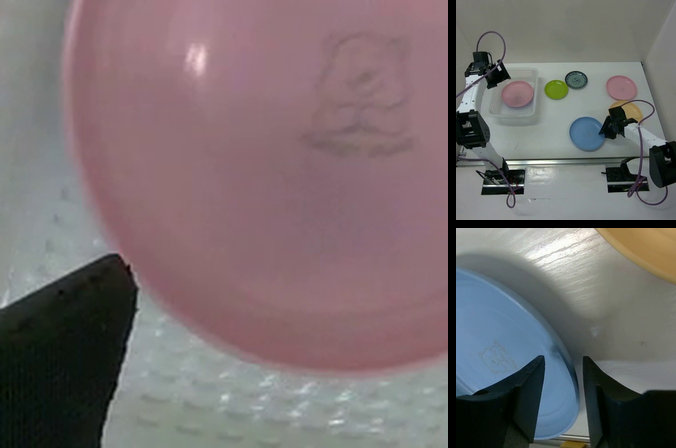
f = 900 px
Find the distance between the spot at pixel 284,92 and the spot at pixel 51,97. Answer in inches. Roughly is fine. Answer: 3 in
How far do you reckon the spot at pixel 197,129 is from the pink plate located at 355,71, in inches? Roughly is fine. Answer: 2 in
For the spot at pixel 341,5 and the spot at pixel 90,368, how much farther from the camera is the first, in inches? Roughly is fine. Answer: 6 in
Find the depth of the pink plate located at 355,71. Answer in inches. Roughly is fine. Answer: 11 in
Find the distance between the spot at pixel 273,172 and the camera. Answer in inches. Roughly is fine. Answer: 12 in
